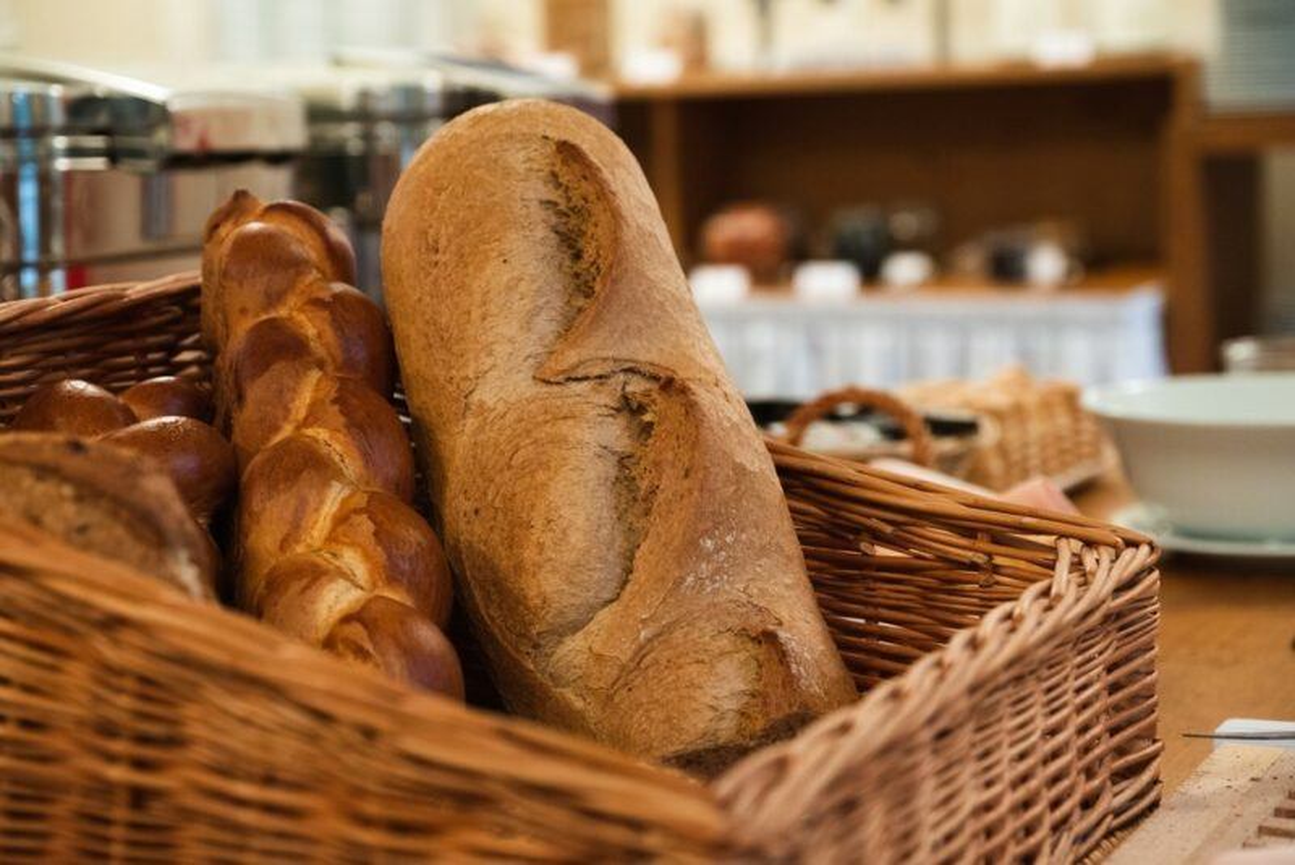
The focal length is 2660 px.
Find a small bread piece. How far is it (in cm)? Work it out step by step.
Position in the image: (186, 459)
Edges: (135, 423), (230, 493)
Size in pixels = sqrt((230 - 135)^2 + (493 - 423)^2) = 118 px
Actual size: about 5.4 cm
Depth = focal length * actual size / size in pixels = 2660 * 5.4 / 118 = 121.7 cm
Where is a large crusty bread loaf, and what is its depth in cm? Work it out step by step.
Position in the image: (596, 447)
Edges: (460, 122), (722, 763)
Size in pixels = sqrt((722 - 460)^2 + (763 - 122)^2) = 692 px
Actual size: about 32.5 cm
Depth = focal length * actual size / size in pixels = 2660 * 32.5 / 692 = 124.9 cm
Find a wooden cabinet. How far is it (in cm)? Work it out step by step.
Position in the image: (986, 162)
Edges: (617, 114), (1253, 201)
Size in pixels = sqrt((1253 - 617)^2 + (201 - 114)^2) = 642 px
Actual size: about 99.9 cm
Depth = focal length * actual size / size in pixels = 2660 * 99.9 / 642 = 413.9 cm
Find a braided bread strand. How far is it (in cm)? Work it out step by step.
Position in the image: (319, 446)
Edges: (246, 193), (382, 669)
Size in pixels = sqrt((382 - 246)^2 + (669 - 193)^2) = 495 px
Actual size: about 23.0 cm
Depth = focal length * actual size / size in pixels = 2660 * 23.0 / 495 = 123.6 cm
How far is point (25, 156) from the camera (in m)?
1.669
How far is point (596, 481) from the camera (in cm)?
124.1
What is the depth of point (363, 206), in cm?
213.2
